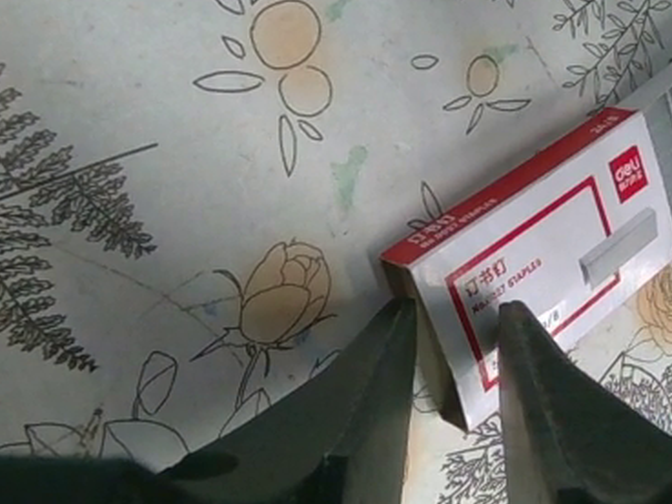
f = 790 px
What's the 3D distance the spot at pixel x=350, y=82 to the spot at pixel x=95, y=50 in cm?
4.2 centimeters
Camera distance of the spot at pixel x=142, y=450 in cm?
13.2 centimeters
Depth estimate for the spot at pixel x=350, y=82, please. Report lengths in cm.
13.7 centimeters
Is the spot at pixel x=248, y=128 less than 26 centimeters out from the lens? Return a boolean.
True
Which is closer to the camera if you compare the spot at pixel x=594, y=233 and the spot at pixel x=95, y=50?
The spot at pixel x=95, y=50
